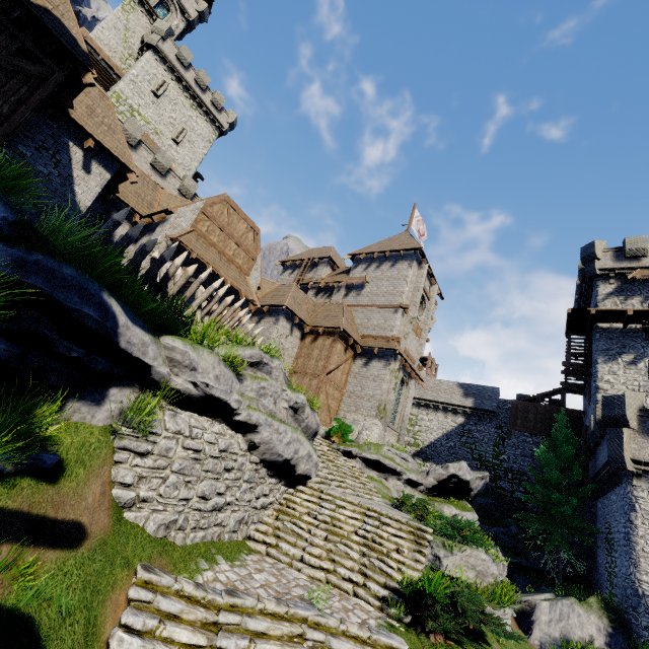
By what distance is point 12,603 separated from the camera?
396 cm

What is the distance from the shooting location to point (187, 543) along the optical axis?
7480 mm

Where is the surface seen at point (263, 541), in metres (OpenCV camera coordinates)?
(-1.82, 6.43, 9.64)

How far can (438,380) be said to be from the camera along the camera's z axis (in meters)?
37.2

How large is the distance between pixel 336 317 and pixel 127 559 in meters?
19.5

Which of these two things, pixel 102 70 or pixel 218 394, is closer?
pixel 218 394

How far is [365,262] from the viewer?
29438 mm

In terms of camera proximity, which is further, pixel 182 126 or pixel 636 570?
pixel 182 126

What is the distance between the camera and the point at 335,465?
17.0m

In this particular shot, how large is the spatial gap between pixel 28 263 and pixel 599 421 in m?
26.9

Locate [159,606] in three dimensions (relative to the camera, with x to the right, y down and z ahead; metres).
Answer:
(-2.77, 4.75, 5.46)

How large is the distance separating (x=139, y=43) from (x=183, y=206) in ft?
111

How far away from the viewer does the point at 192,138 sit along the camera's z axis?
3800 cm

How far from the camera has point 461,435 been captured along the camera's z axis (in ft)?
111

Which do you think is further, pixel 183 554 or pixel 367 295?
pixel 367 295

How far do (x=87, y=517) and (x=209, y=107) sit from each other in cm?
4564

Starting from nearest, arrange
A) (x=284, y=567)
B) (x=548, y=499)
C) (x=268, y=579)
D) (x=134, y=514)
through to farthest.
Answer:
(x=134, y=514) → (x=268, y=579) → (x=284, y=567) → (x=548, y=499)

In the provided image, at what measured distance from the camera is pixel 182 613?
5.61 meters

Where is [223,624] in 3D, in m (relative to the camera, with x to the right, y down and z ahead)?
(-1.83, 5.45, 5.90)

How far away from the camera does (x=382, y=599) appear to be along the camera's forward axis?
8.52 m

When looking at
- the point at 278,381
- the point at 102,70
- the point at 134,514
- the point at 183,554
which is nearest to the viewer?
the point at 134,514

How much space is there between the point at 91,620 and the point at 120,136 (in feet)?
55.0

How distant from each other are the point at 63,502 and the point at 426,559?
10255 mm
